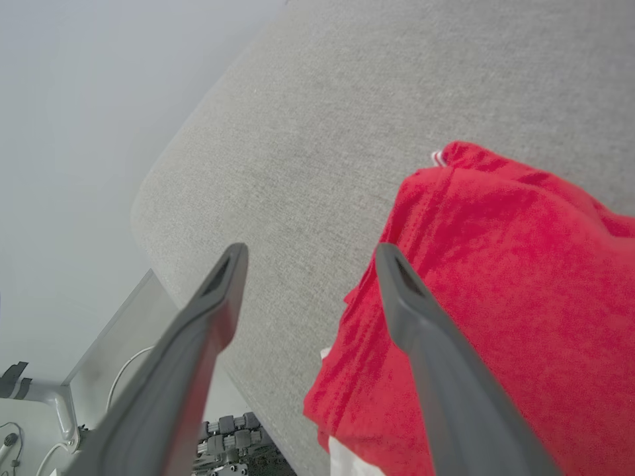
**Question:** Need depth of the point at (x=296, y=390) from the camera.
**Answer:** about 19.8 centimetres

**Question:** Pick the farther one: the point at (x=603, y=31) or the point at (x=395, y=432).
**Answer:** the point at (x=603, y=31)

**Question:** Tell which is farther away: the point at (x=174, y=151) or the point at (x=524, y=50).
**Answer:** the point at (x=174, y=151)

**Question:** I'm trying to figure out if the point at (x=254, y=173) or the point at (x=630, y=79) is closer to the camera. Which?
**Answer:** the point at (x=630, y=79)

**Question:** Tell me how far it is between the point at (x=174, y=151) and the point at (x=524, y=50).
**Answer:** about 40.1 centimetres

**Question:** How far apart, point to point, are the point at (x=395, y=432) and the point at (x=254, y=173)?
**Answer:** about 24.3 centimetres

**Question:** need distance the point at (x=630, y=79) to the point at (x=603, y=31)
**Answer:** about 4.5 centimetres

